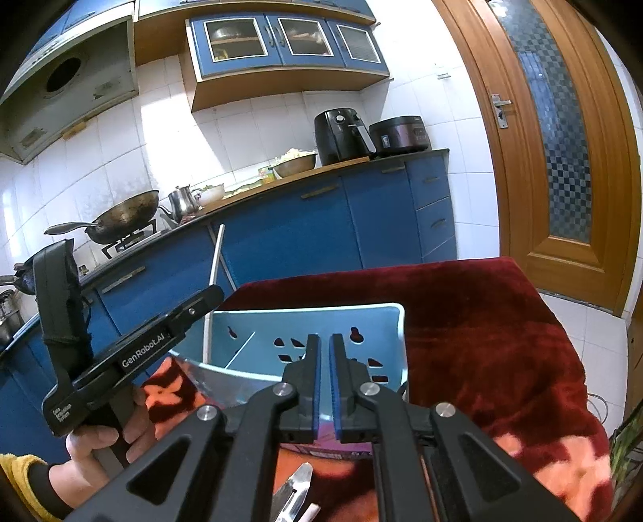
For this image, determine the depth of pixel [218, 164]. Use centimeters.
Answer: Roughly 100.4 cm
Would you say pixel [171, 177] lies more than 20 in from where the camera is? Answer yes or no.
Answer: Yes
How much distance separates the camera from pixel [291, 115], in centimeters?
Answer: Roughly 113.1 cm
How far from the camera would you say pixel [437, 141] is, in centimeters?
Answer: Roughly 112.2 cm
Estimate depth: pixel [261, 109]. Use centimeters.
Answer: Roughly 103.9 cm
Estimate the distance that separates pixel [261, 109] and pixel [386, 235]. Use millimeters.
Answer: Roughly 913 mm
